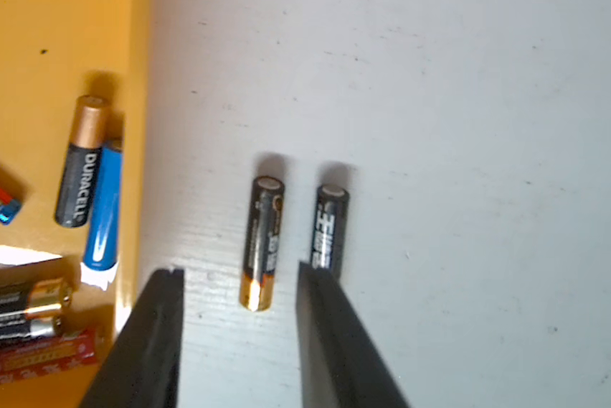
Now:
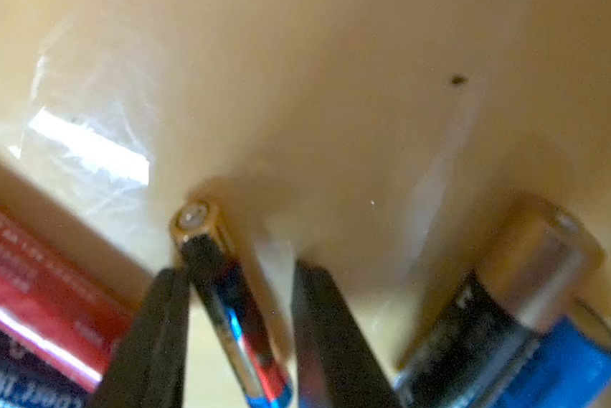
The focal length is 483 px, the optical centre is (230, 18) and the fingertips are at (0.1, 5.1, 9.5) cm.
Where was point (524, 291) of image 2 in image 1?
[79, 133]
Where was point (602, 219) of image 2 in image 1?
[124, 101]
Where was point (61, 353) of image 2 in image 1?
out of view
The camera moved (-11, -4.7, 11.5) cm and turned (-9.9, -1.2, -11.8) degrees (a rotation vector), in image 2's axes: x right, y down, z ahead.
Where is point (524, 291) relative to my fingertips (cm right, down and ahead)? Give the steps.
Same point in image 1: (79, 133)
Lens distortion: small
With the camera's turn undone = (79, 133) rotated by (9.9, 1.2, 11.8) degrees = (82, 17)
Shift in x = 82 − 524 = -442 px
Pixels from centre = 82 − 230 = -148 px
Depth = (focal length × move right − pixels from centre × move ahead) ÷ shift = (483 × (-11) − (-148) × 11.5) ÷ (-442) = (-5313 − (-1702)) ÷ (-442) = -3611 ÷ (-442) = 8.2 cm
Right of the camera ≈ 5.0 cm
Down from the camera ≈ 4.3 cm
From the fingertips = (right, down, depth) − fingertips = (5.0, 4.3, 8.2) − (0.1, 5.1, 9.5) = (4.9, -0.8, -1.3) cm
Is that point where the fingertips would close? maybe
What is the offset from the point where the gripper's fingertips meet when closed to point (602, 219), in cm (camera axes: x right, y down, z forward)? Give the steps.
Same point in image 1: (124, 101)
Lens distortion: small
With the camera's turn undone = (124, 101) rotated by (9.9, 1.2, 11.8) degrees = (130, -5)
Shift in x = 130 − 602 = -472 px
Pixels from centre = 130 − 230 = -100 px
Depth = (focal length × move right − pixels from centre × move ahead) ÷ shift = (483 × (-11) − (-100) × 11.5) ÷ (-472) = (-5313 − (-1150)) ÷ (-472) = -4163 ÷ (-472) = 8.8 cm
Right of the camera ≈ 6.8 cm
Down from the camera ≈ 3.4 cm
From the fingertips = (right, down, depth) − fingertips = (6.8, 3.4, 8.8) − (0.1, 5.1, 9.5) = (6.7, -1.7, -0.7) cm
Is that point where the fingertips would close? no
